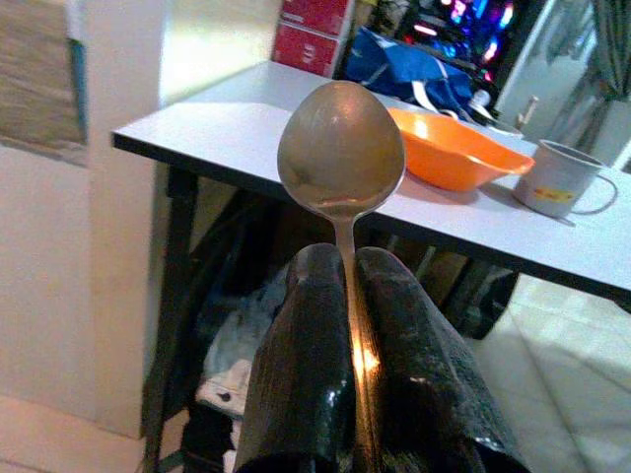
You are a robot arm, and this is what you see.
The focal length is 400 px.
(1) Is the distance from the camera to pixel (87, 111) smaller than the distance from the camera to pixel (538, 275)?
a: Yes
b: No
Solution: b
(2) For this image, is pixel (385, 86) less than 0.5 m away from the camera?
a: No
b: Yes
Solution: a
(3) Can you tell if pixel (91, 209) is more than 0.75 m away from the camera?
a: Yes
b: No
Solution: b
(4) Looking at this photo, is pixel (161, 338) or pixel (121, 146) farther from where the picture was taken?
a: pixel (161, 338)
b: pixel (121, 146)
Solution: a
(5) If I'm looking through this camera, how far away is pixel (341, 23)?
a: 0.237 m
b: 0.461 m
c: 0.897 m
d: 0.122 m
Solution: c
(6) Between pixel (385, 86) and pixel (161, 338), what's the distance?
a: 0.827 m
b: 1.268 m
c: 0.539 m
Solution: a
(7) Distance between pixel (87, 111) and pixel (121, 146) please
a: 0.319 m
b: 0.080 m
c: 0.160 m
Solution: c
